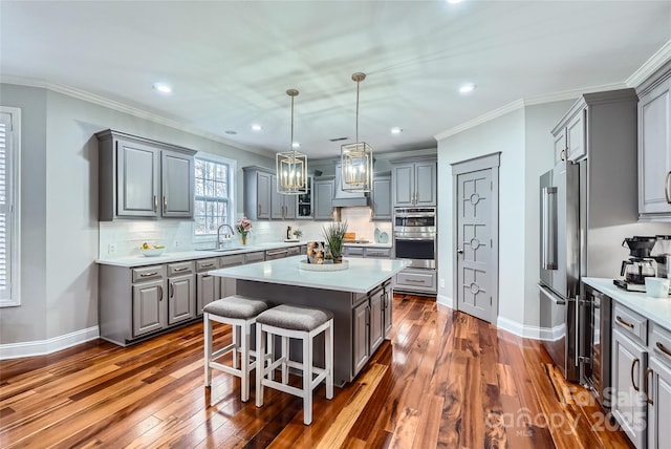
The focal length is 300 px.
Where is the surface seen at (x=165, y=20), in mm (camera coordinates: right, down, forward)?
(-1185, -1419, 2109)

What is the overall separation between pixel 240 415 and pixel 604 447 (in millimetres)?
2261

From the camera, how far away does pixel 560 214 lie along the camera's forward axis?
8.14 ft

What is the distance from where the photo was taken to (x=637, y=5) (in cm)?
195

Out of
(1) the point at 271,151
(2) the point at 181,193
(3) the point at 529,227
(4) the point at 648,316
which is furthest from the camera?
(1) the point at 271,151

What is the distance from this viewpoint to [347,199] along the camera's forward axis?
6.02 meters

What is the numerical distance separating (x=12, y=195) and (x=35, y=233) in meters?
0.41

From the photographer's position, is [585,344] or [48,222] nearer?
[585,344]

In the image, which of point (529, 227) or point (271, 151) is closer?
point (529, 227)

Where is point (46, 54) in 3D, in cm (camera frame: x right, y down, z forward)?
(-241, -142, 253)

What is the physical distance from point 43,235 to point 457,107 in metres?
4.75

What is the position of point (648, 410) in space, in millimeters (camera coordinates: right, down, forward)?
(1651, 982, 1600)

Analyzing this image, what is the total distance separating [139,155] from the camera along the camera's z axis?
3.60 m

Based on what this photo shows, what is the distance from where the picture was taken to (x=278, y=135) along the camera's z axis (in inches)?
194

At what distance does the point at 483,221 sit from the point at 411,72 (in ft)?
7.44

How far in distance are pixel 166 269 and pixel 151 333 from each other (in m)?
0.72

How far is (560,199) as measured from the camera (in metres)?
2.49

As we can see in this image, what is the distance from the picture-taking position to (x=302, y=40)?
2330mm

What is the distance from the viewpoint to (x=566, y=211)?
2.39 meters

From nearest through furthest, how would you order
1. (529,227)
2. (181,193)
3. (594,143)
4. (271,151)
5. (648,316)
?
(648,316) → (594,143) → (529,227) → (181,193) → (271,151)

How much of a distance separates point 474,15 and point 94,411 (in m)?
3.78

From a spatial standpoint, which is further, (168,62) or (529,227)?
(529,227)

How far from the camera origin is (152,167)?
12.3ft
